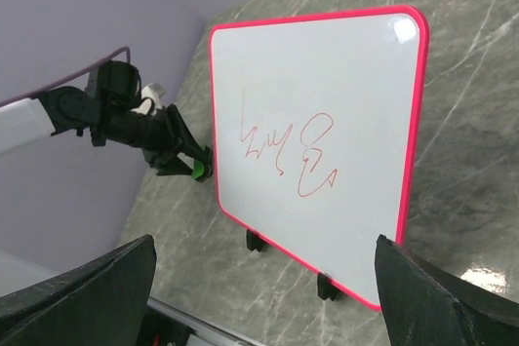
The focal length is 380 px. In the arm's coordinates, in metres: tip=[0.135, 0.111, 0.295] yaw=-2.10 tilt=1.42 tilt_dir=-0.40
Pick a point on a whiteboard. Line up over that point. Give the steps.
Whiteboard: pixel (318, 93)
Going straight down, the gripper lands at: (485, 335)
Error right in the image ~ -0.064 m
Error up in the image ~ 0.223 m
Image right, in the arm's axes = (cos(yaw), sin(yaw)) = (cos(-2.10), sin(-2.10)) = (-0.505, -0.863)
Image up, in the arm's axes = (-sin(yaw), cos(yaw)) = (0.863, -0.505)
Move = error right * image right + error up * image up = -0.064 * (-0.505, -0.863) + 0.223 * (0.863, -0.505) = (0.225, -0.057) m
New position = tip + move = (0.135, 0.111) + (0.225, -0.057) = (0.360, 0.054) m
Distance to move = sqrt(0.225**2 + (-0.057)**2) = 0.232 m
Lined up before moving (within 0.02 m)? 0.232 >= 0.02, so no
